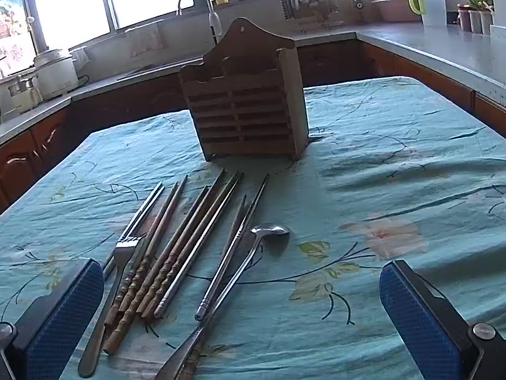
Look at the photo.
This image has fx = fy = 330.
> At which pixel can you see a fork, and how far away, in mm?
(118, 269), 282 millimeters
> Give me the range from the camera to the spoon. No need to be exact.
Roughly 279 millimeters.
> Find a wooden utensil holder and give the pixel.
(248, 113)
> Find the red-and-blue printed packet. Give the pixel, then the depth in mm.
I can't spot any red-and-blue printed packet.
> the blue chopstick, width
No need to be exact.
This image doesn't seem to have a blue chopstick in it.
